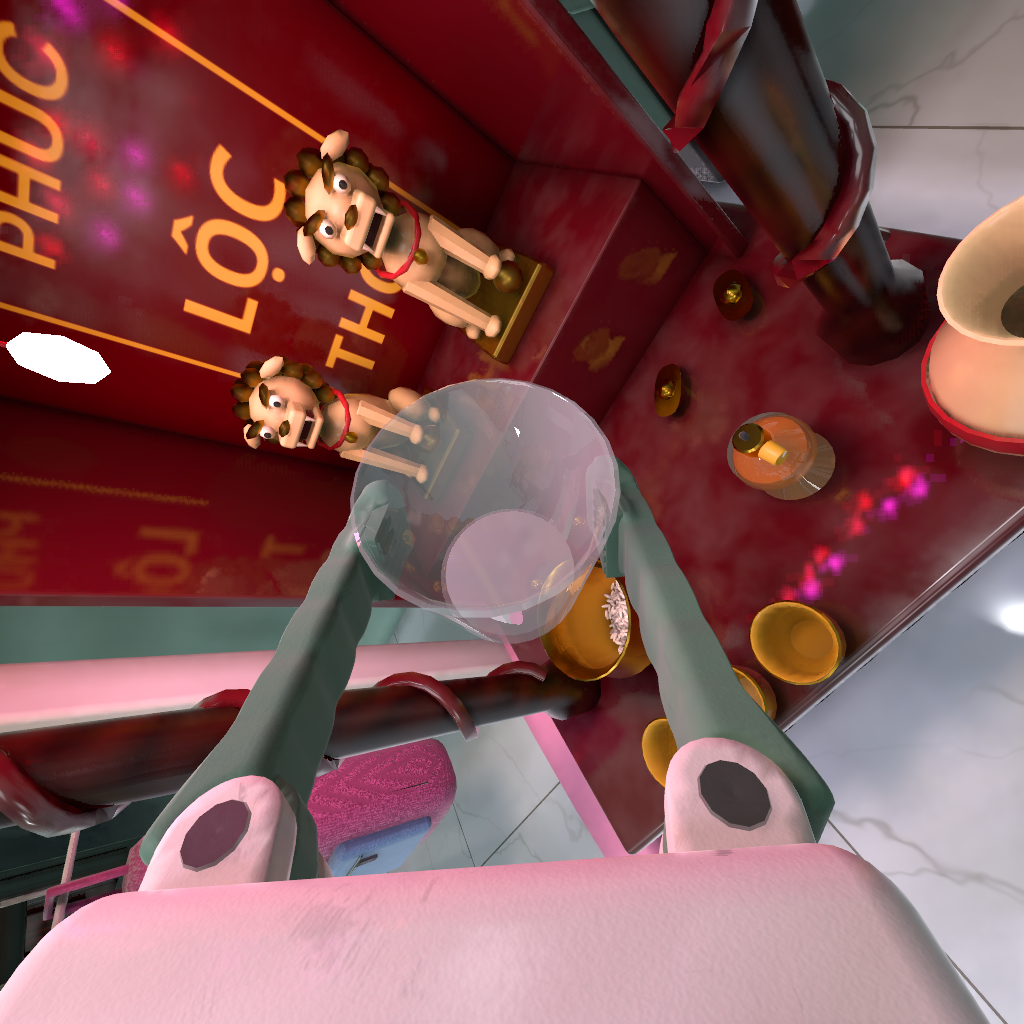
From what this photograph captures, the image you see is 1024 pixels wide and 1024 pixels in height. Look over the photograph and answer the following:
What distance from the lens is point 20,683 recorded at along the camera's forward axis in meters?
0.371

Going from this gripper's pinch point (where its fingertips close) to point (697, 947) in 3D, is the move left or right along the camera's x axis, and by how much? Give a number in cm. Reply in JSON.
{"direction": "right", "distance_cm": 2.4}

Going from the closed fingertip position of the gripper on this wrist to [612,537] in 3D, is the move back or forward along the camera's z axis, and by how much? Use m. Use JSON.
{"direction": "back", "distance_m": 0.036}

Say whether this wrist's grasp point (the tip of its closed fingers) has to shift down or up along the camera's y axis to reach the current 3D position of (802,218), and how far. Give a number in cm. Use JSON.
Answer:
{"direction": "up", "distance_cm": 14.5}

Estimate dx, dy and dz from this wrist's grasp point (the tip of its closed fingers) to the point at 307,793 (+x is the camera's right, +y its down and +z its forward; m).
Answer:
(-0.036, 0.060, -0.086)

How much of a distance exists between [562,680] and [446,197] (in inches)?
22.61

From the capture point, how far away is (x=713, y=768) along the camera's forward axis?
65mm

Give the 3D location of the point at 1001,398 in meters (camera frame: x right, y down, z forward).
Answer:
(0.222, -0.051, 0.199)

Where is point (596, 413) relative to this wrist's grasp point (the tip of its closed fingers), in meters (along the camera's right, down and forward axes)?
(0.107, -0.115, 0.346)

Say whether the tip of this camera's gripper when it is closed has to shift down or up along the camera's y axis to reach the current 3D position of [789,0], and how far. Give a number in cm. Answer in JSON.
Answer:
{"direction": "up", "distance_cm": 17.5}

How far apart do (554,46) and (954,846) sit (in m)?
0.670

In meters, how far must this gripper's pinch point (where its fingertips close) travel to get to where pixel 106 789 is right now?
0.260

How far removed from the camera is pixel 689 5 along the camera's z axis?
14.1cm

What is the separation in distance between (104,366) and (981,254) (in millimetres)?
337

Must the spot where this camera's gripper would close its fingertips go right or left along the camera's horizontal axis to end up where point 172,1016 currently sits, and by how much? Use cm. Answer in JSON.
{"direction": "left", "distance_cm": 2.6}

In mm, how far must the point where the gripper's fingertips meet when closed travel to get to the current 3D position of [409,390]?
413

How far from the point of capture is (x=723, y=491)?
411 mm

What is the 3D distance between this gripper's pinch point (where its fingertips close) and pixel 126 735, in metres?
0.250

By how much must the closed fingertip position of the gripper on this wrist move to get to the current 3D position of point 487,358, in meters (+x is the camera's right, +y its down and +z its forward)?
(-0.023, -0.181, 0.345)

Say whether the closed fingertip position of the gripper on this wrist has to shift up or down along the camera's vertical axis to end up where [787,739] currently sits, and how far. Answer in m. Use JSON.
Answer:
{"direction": "down", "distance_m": 0.039}
